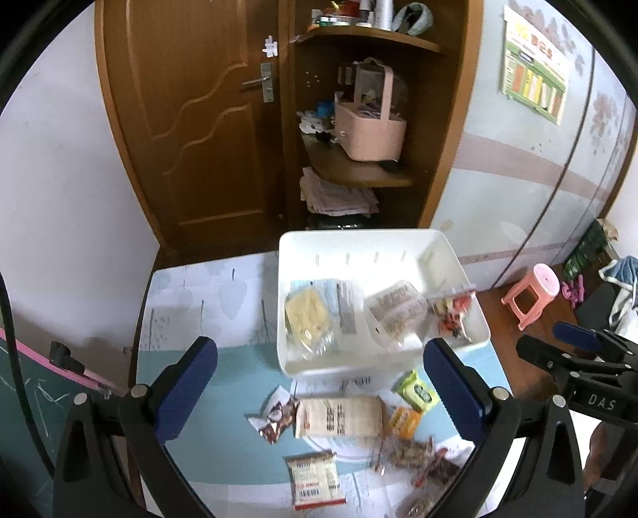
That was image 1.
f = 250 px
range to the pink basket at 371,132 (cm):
61.5
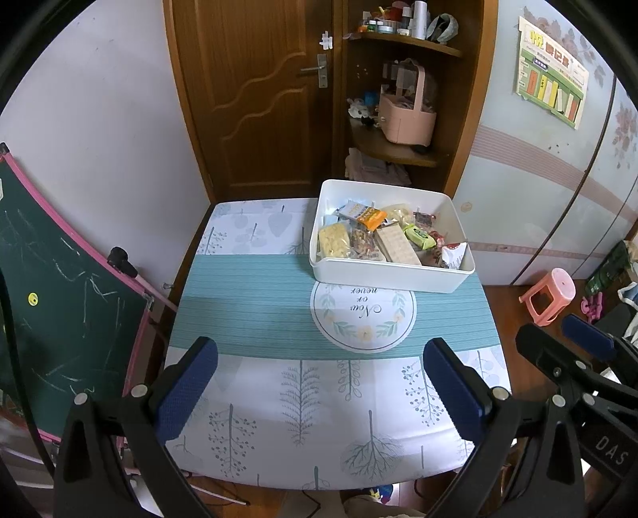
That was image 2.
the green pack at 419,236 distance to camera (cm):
47.0
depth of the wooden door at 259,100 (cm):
104.1
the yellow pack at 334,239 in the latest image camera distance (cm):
46.4
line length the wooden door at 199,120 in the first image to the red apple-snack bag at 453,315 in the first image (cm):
118.5
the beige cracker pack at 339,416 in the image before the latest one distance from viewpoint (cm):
28.7
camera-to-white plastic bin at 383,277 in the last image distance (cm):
43.5
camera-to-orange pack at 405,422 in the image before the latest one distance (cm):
27.9
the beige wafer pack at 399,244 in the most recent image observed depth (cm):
46.1
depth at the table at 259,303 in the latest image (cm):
45.5
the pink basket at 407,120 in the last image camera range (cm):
69.2
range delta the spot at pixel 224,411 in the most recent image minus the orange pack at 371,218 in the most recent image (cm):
-13.4
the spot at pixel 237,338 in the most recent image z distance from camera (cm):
41.2
